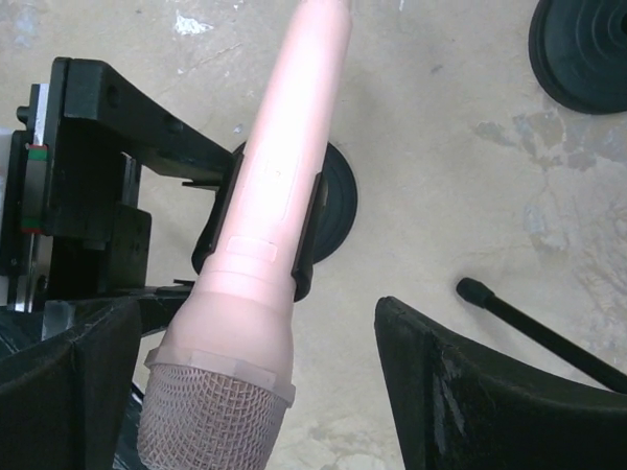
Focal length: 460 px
Operator: Held up as a printed transparency and seen from its printed side, which side of the short black round-based pole seen at (612, 47) would the pink toy microphone seen at (218, 399) be on, left or right?
Robot: Left.
Operator: Suppose someone stood far beyond both objects, looking straight back toward the camera. Which would be farther from them, the short black round-based pole seen at (612, 47) or the pink toy microphone seen at (218, 399)?
Robot: The pink toy microphone.
Operator: From the camera's spot, on which side of the pink toy microphone seen at (218, 399) should I tell someone to look for the short black round-based pole seen at (612, 47), right or left?
Robot: Right.
Operator: Scanning this photo from bottom to top, which of the short black round-based pole seen at (612, 47) or the pink toy microphone seen at (218, 399) do you reach last?
Robot: The short black round-based pole.
